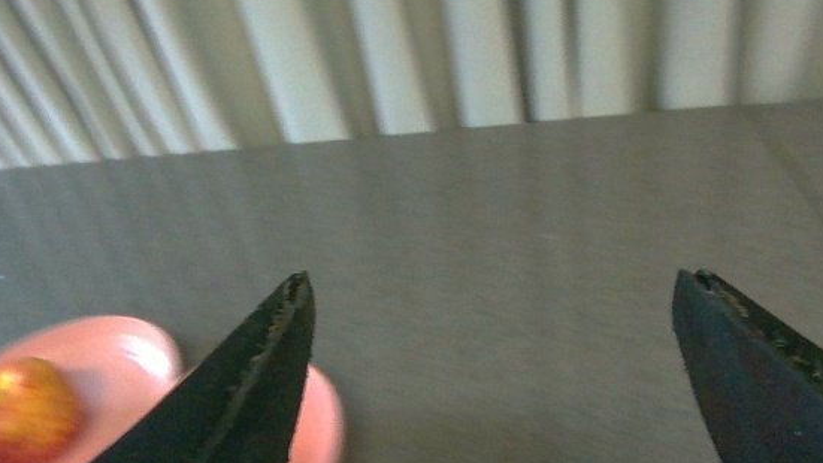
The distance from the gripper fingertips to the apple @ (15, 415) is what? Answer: The gap is 16.9 inches.
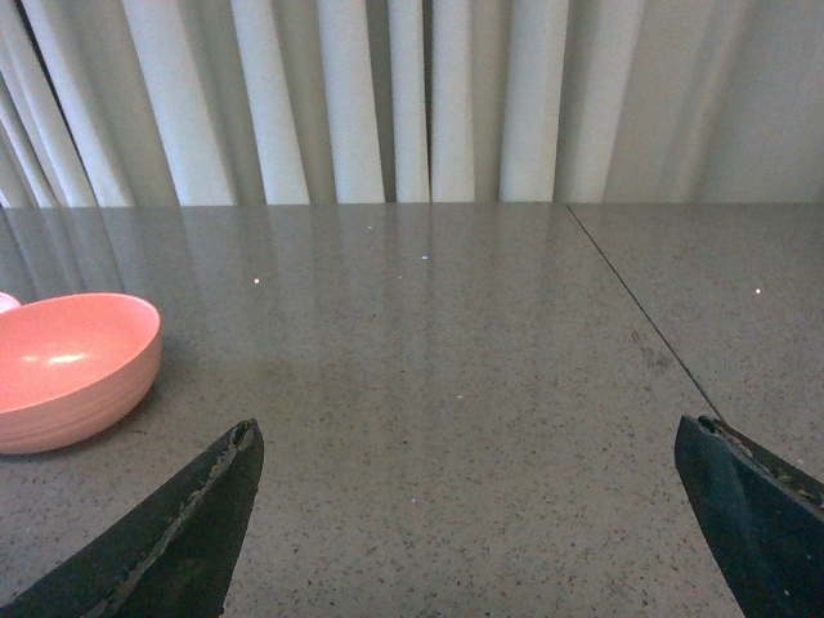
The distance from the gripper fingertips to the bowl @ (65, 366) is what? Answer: The gap is 14.9 inches.
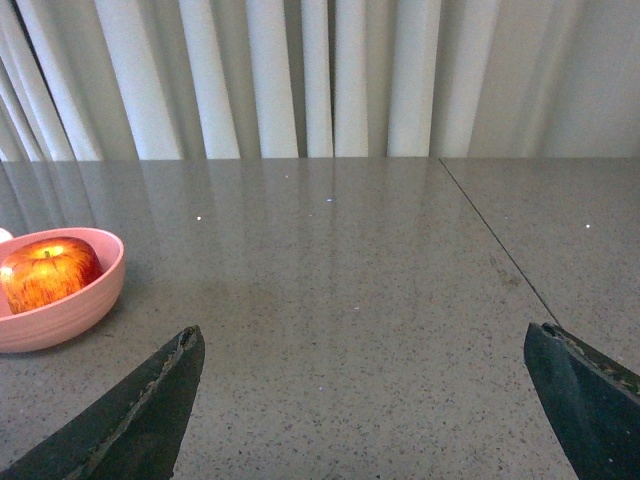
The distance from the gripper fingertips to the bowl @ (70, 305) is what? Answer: The gap is 10.3 inches.
